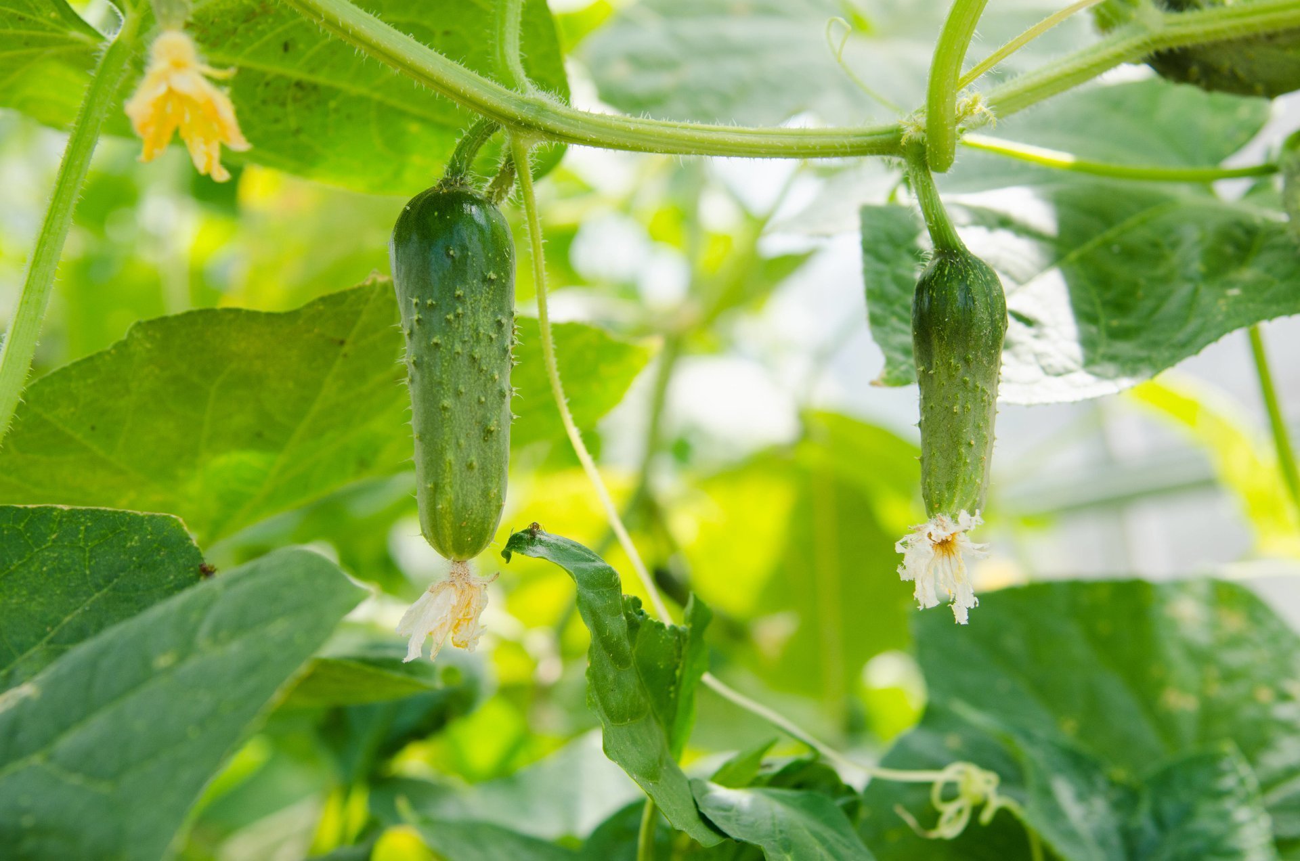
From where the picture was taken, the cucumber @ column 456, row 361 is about 331 mm away.
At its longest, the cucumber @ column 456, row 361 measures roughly 76 mm.
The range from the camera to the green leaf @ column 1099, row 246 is 458 mm.
